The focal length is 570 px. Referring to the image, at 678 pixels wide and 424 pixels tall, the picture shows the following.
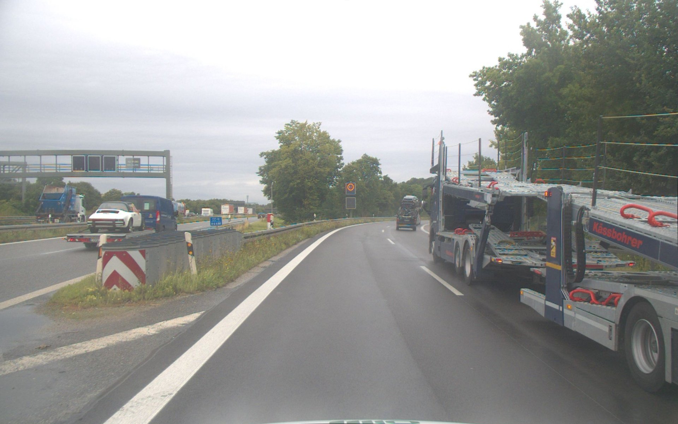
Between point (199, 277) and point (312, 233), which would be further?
point (312, 233)

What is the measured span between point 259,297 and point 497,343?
4.57 meters

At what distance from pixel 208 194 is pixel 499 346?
17.8 meters

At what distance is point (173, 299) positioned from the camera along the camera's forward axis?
31.9ft

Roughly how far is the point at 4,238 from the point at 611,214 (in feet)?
93.5

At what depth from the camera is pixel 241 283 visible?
11892mm

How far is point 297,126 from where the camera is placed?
53.0 meters

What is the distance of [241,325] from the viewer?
769cm

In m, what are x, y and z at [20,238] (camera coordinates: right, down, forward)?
(-16.26, 1.42, 28.61)

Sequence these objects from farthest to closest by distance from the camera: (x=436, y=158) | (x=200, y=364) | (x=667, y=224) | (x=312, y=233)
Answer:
(x=312, y=233)
(x=436, y=158)
(x=200, y=364)
(x=667, y=224)

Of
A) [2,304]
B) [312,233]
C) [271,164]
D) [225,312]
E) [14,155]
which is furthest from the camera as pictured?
[14,155]

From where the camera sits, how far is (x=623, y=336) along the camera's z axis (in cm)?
553

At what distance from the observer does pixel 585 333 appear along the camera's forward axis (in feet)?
21.2

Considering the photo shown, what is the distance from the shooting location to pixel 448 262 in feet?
54.9

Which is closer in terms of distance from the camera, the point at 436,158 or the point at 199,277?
the point at 199,277

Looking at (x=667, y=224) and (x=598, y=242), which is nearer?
(x=667, y=224)

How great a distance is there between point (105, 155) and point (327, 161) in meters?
34.2

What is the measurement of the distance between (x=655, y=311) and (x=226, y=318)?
5362 millimetres

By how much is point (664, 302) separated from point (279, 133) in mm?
50343

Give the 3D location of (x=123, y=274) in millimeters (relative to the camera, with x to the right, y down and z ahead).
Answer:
(-3744, 1070, 9666)

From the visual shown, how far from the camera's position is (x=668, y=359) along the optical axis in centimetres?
487

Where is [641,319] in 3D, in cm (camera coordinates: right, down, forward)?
(284, 101, 544)

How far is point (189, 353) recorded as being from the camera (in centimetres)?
608
